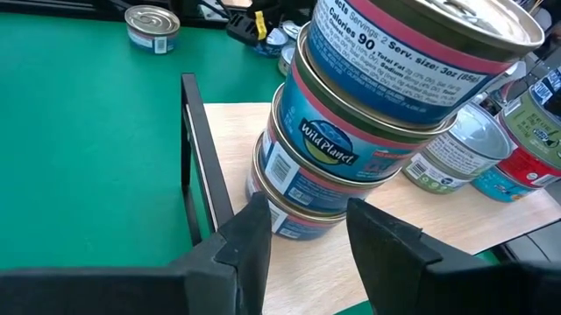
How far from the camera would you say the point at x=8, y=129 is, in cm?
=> 34.7
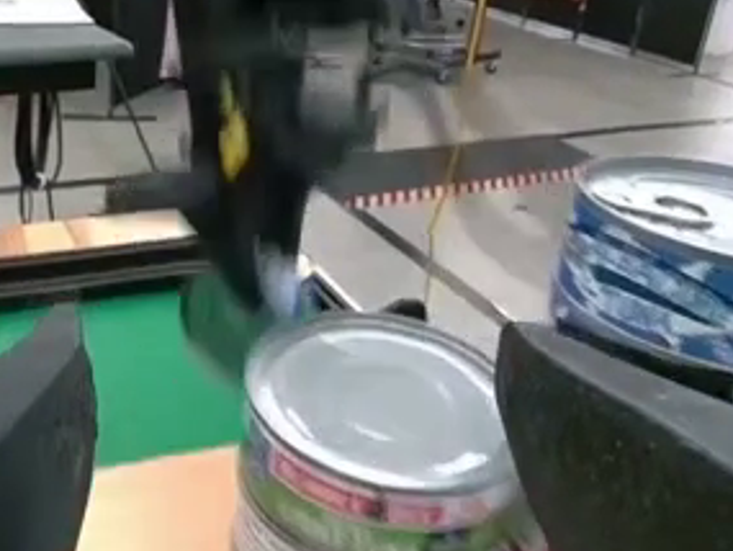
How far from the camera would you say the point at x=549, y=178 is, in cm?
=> 364.2
